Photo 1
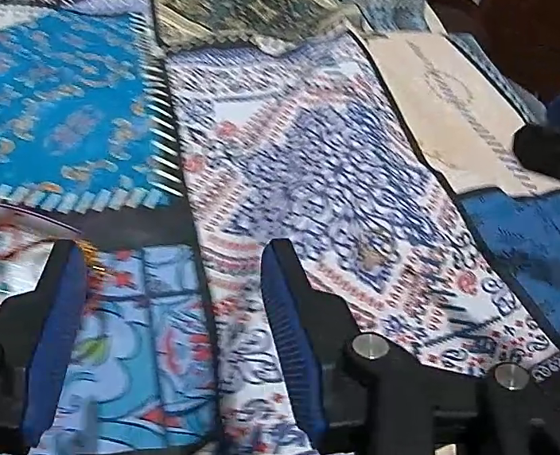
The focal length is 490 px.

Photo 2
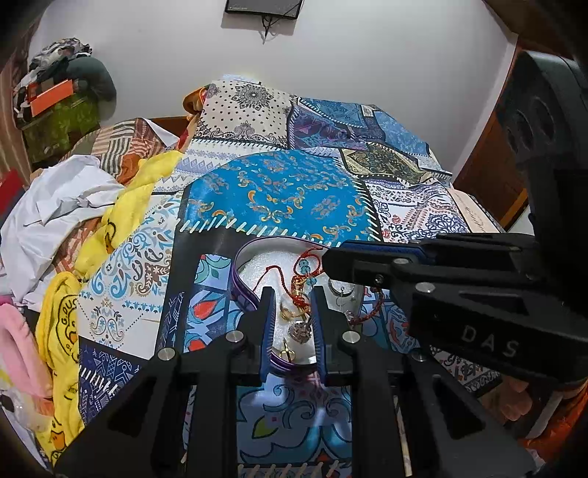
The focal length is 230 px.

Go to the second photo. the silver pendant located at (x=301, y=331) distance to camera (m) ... 0.136
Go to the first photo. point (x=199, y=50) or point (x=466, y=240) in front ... point (x=466, y=240)
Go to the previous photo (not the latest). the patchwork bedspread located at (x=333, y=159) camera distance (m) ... 0.280
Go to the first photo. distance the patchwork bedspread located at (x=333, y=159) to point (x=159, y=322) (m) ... 0.132
